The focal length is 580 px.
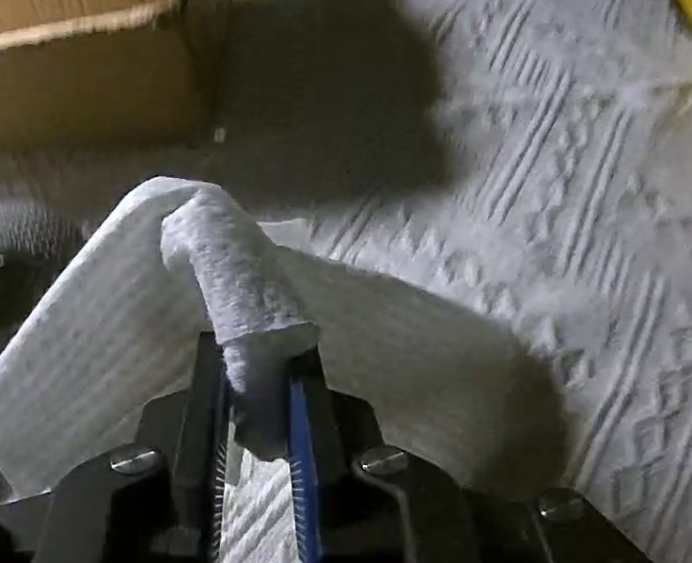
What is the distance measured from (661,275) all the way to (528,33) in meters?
0.14

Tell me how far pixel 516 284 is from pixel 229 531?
4.63 inches

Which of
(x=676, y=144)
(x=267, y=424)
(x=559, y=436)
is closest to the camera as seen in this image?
(x=267, y=424)

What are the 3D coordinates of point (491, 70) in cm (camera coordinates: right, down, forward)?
(6.8, -9.2, 24.4)

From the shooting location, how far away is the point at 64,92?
200 mm

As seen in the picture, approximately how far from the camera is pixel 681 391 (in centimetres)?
16.2

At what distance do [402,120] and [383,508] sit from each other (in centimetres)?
18.3

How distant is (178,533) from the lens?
71mm

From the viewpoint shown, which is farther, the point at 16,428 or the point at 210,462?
the point at 16,428

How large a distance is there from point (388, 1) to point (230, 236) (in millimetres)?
216

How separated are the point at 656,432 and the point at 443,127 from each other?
14.2 cm

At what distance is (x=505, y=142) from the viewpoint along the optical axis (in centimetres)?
22.0

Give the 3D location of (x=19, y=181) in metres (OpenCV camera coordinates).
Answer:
(-0.148, -0.043, 0.230)

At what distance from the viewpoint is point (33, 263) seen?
0.18m

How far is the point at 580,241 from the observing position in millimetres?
194

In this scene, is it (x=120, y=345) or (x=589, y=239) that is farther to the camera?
(x=589, y=239)

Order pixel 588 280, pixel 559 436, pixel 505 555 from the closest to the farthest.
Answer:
1. pixel 505 555
2. pixel 559 436
3. pixel 588 280

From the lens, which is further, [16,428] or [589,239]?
[589,239]

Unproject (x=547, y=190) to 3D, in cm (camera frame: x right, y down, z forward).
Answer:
(7.6, -3.2, 20.6)

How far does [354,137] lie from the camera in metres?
0.23

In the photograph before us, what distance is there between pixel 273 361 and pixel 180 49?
5.34 inches

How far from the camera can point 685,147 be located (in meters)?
0.21

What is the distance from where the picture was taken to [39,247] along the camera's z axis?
179 millimetres
